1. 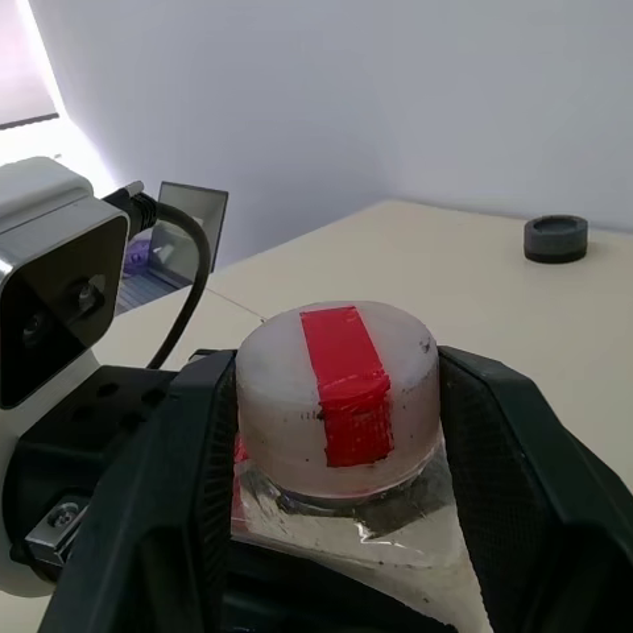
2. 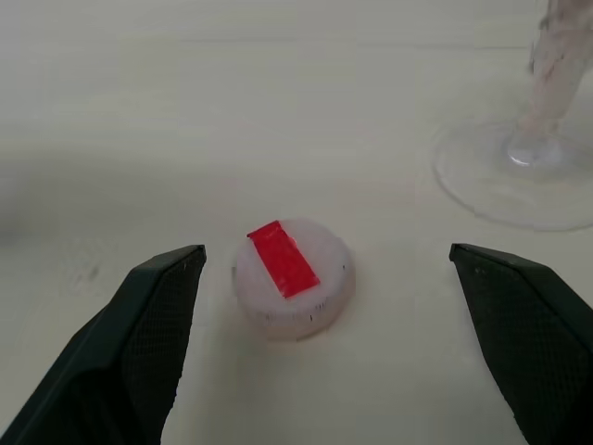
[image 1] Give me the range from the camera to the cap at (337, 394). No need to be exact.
3in
